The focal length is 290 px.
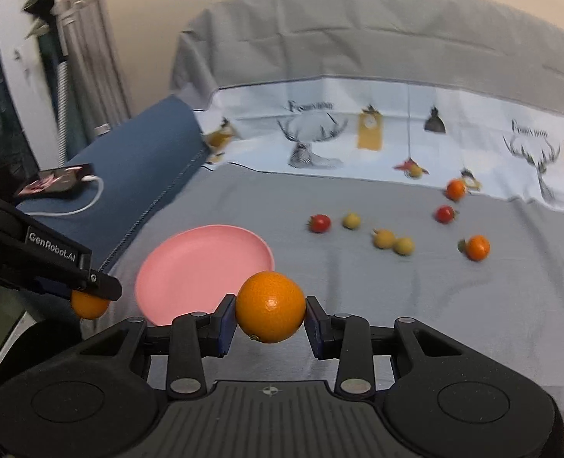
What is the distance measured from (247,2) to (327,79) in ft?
1.017

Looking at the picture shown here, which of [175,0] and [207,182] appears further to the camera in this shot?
[175,0]

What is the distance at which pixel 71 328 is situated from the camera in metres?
0.311

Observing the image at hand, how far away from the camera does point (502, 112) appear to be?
1.775 ft

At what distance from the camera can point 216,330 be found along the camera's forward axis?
0.309 feet

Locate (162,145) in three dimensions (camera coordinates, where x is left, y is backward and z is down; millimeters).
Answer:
(247, -550, -175)

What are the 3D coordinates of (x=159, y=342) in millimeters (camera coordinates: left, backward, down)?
(40, -84, 37)

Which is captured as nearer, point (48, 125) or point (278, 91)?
point (278, 91)

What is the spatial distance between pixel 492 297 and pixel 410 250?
0.147 metres

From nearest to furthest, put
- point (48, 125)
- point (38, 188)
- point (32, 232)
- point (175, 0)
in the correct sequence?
point (32, 232)
point (38, 188)
point (175, 0)
point (48, 125)

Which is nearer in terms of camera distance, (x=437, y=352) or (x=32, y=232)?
(x=437, y=352)

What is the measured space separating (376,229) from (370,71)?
1.341ft

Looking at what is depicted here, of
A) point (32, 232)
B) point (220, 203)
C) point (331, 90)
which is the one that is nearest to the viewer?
point (32, 232)

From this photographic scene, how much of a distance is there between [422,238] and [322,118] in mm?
400

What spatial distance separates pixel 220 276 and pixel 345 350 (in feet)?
1.128

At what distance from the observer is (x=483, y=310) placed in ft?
0.999

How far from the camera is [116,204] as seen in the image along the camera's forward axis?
1.383 ft

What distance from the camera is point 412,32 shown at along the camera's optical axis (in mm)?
531

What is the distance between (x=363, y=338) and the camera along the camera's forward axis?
0.265ft

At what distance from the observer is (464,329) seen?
290 mm

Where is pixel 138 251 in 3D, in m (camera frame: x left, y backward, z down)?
(0.233, -0.430, 0.036)

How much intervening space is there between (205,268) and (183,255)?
5.1 centimetres

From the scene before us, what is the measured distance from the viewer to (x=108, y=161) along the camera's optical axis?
1.448ft
